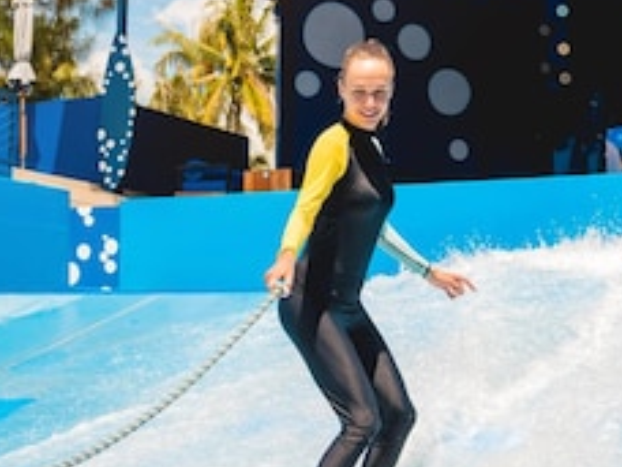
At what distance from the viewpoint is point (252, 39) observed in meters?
36.3

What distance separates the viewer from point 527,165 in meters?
16.8

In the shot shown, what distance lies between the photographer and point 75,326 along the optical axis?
875 centimetres

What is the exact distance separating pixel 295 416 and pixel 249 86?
3057 cm

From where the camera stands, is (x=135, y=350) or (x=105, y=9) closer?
(x=135, y=350)

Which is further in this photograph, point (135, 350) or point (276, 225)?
point (276, 225)

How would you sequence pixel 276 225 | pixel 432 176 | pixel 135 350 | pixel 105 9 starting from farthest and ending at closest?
pixel 105 9, pixel 432 176, pixel 276 225, pixel 135 350

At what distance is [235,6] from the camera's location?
119 ft

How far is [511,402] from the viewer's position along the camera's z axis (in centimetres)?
571

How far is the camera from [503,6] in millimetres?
16885

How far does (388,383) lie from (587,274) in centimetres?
438

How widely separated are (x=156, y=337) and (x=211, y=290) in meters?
1.99

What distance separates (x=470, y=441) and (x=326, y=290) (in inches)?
71.8

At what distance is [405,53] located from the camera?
54.3ft

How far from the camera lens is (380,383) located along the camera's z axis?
3.83 m

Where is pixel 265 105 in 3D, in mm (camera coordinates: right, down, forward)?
(-1402, -4000, 35909)

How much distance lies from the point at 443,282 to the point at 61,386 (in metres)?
3.58

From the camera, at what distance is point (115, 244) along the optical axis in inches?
415

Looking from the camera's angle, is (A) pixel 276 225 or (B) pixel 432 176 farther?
(B) pixel 432 176

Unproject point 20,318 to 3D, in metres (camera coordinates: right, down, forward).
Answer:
(-2.25, 0.65, 9.04)

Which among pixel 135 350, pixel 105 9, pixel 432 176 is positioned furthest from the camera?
pixel 105 9

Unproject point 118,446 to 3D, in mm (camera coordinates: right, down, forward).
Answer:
(-948, 1041, 5801)

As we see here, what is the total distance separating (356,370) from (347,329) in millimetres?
178
